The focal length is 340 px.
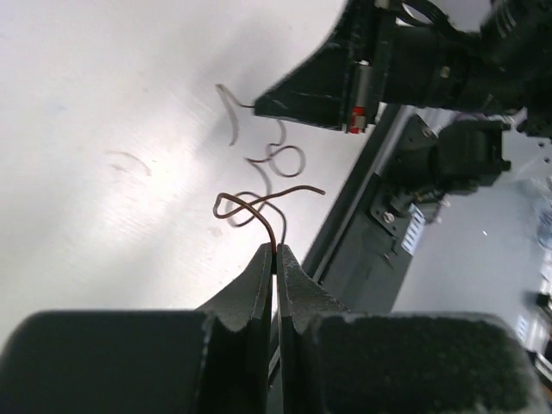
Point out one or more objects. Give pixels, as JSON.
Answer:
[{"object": "pale grey cable", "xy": [230, 116]}]

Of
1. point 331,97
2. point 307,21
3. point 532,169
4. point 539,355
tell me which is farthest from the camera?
point 539,355

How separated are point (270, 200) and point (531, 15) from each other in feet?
0.931

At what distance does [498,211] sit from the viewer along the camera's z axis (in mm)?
657

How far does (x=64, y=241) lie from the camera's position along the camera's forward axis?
29.6 cm

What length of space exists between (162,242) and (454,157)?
1.148 feet

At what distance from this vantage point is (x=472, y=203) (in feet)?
2.009

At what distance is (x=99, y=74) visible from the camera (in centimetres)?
31.9

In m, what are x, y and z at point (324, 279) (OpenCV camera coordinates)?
(0.060, 0.087, 0.437)

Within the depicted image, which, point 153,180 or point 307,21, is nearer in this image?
point 153,180

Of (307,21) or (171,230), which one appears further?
(307,21)

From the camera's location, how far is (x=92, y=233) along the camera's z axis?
30.8cm

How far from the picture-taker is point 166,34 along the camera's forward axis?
1.161 feet

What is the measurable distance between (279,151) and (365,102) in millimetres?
180

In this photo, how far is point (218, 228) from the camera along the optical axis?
0.370 m

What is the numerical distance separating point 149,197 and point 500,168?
15.18 inches

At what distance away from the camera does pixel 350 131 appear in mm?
262

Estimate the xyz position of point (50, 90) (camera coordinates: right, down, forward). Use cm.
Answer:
(-20.3, -10.8, 29.8)
